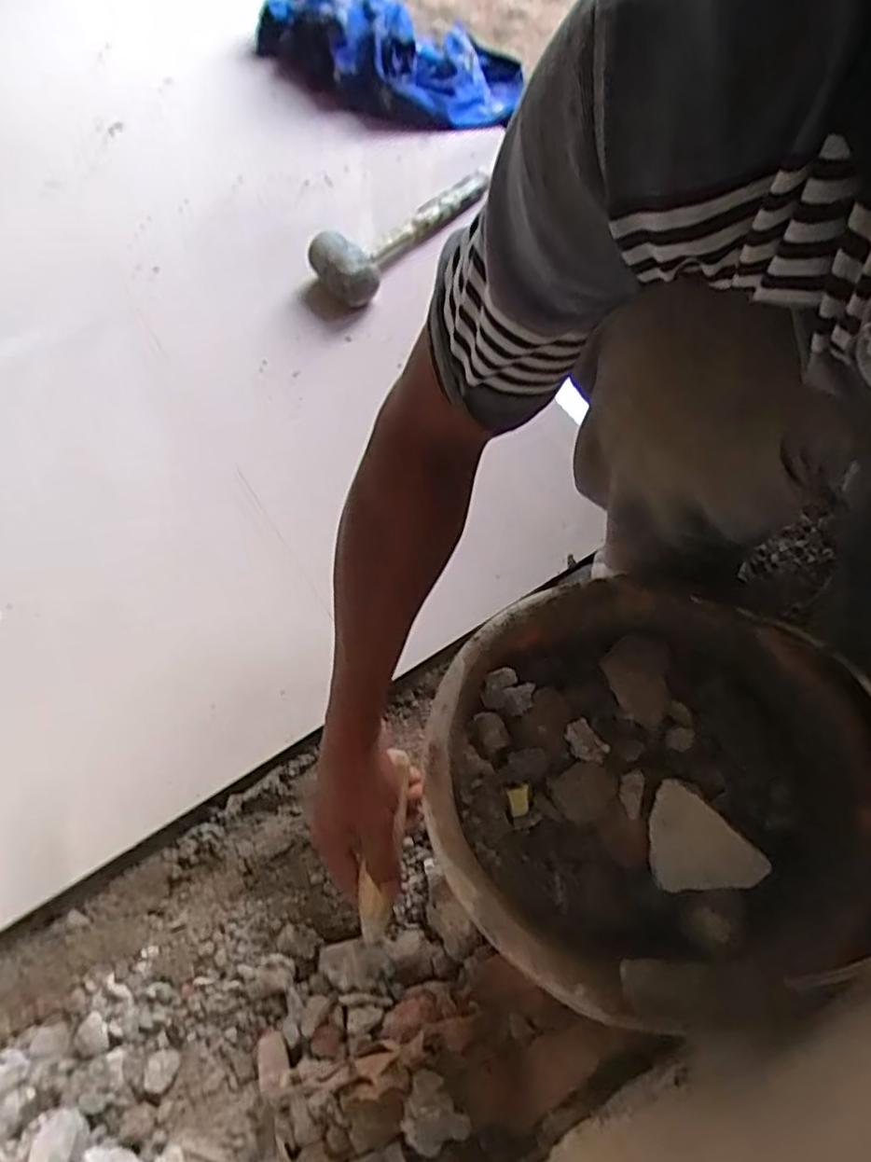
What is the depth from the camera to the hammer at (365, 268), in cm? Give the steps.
Edge pixels: (307, 261), (486, 190)
Physical size parallel to the image plane ≈ 25.0 cm
Size in pixels = √((486 − 307)² + (261 − 190)²) = 193 px
Focal length ≈ 650 px
Depth = focal length × physical size / size in pixels = 650 × 25.0 / 193 = 84.2 cm
